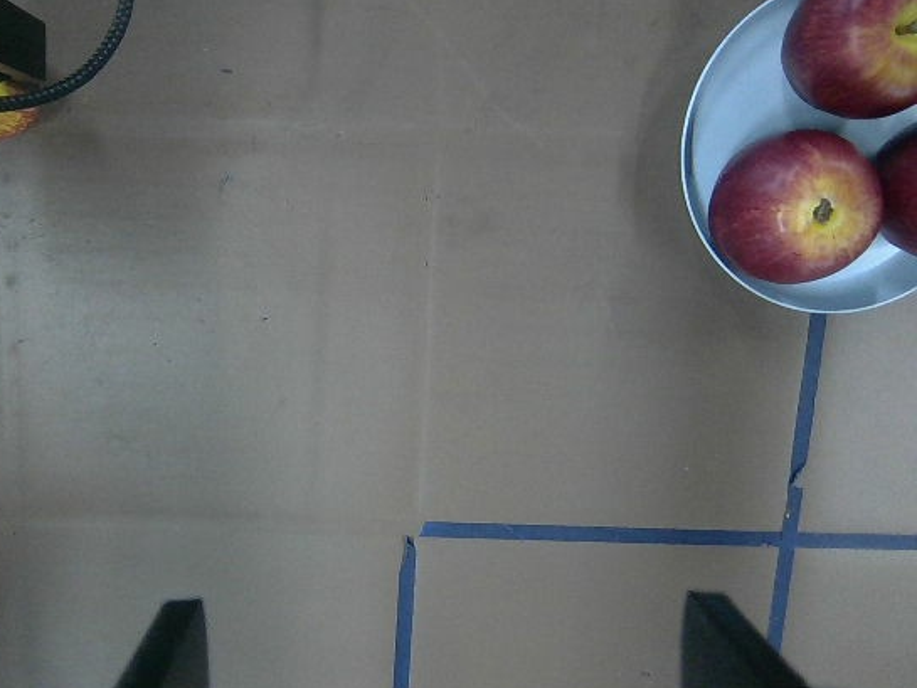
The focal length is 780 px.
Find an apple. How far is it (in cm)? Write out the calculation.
Pixel: (795, 211)
Opposite edges: (776, 136), (812, 278)
Apparent span = sqrt((812 - 776)^2 + (278 - 136)^2) = 146 px
True span ≈ 7.6 cm
Distance = focal length * true span / apparent span = 780 * 7.6 / 146 = 40.6 cm
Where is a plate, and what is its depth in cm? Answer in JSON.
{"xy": [746, 101], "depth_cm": 43.9}
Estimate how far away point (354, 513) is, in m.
0.483
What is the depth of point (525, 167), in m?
0.450
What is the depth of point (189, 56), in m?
0.436
